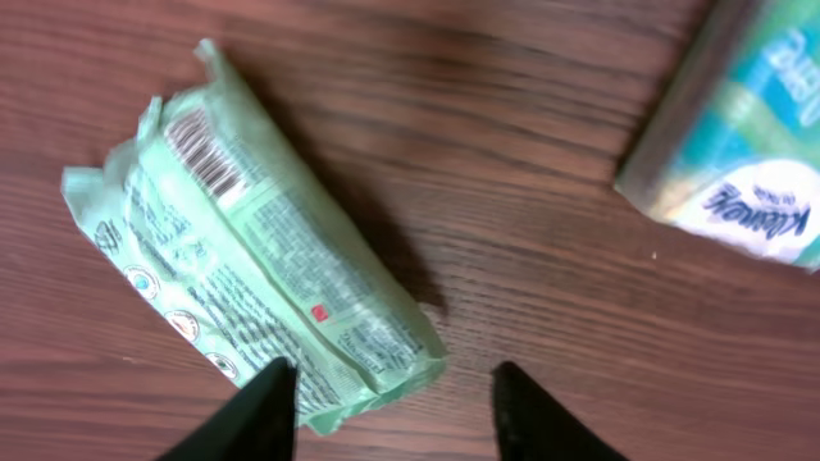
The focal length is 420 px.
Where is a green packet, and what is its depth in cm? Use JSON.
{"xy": [206, 210], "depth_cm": 11.8}
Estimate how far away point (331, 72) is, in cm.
12.6
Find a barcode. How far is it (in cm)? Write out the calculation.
Location: (188, 133)
Edge pixels: (180, 118), (226, 194)
Size in pixels = √((226 − 180)² + (194 − 118)²) = 89 px
Real size ≈ 2.4 cm
Depth = focal length × real size ÷ size in pixels = 420 × 2.4 ÷ 89 = 11.3 cm
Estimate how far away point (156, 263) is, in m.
0.127
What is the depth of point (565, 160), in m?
0.130
